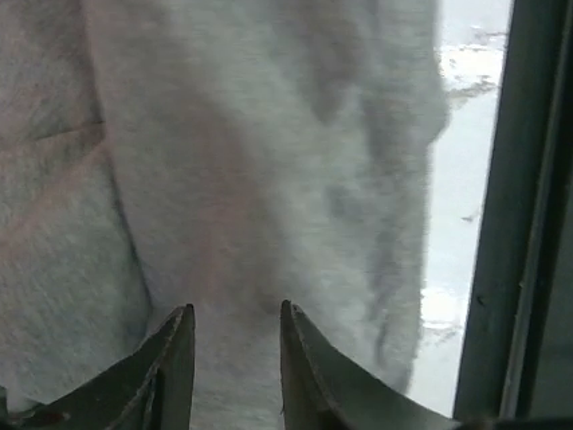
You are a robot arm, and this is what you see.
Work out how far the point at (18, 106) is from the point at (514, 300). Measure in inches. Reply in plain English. The Euclidean distance from the point at (18, 106) to the point at (514, 300) measures 8.6 inches.
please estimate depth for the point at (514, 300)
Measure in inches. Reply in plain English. From the lens, the point at (514, 300) is about 9.4 inches away.
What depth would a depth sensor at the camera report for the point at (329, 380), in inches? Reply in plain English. The distance from the camera to the point at (329, 380) comes out to 3.6 inches.
